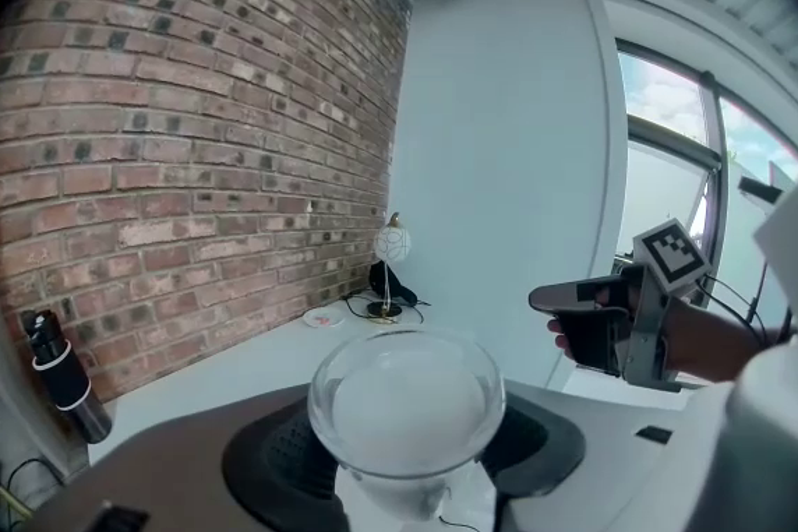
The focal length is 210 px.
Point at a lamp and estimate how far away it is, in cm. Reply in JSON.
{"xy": [394, 240], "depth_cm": 65.6}
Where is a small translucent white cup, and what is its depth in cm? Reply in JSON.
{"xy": [405, 405], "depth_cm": 7.7}
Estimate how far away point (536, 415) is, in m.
0.065
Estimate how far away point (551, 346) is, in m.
0.920
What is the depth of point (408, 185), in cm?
105.7
